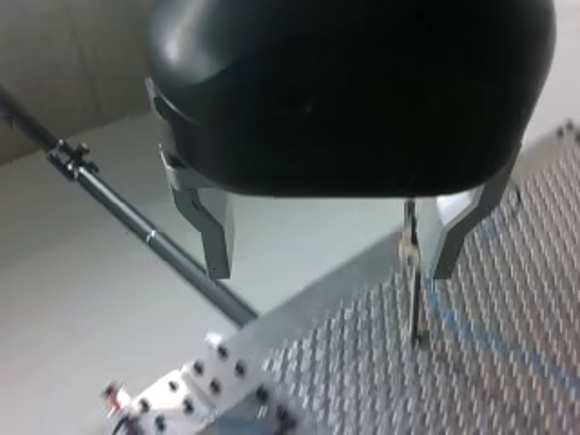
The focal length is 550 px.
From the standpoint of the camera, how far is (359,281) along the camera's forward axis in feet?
2.060

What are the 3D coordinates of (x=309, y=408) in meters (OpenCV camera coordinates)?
(0.017, 0.174, 0.497)

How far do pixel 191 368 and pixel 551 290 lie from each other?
0.389m

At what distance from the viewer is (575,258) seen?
631 millimetres

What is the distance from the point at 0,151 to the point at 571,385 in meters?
2.453

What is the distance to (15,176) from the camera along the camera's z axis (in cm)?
229.2

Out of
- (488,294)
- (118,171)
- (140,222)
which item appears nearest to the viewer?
(488,294)

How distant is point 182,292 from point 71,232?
0.564 m

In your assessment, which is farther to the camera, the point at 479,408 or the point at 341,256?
the point at 341,256

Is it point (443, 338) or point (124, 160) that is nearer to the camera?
point (443, 338)

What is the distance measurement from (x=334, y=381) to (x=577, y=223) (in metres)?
0.379

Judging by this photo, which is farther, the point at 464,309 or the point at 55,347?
the point at 55,347

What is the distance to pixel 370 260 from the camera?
25.91 inches

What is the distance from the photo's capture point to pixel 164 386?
53.0 cm

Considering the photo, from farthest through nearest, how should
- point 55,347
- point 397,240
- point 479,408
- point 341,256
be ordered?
point 341,256, point 55,347, point 397,240, point 479,408

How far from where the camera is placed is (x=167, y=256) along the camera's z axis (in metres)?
0.744

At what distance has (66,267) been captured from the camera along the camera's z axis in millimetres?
1768

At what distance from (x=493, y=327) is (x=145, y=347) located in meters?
1.104

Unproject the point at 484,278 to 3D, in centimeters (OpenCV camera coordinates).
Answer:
(21.8, 6.8, 61.6)

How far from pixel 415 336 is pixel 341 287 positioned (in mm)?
108

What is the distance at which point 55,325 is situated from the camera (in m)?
1.554

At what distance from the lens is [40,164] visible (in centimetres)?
236.1

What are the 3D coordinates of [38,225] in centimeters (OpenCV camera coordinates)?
(-90.1, 3.0, 197.9)
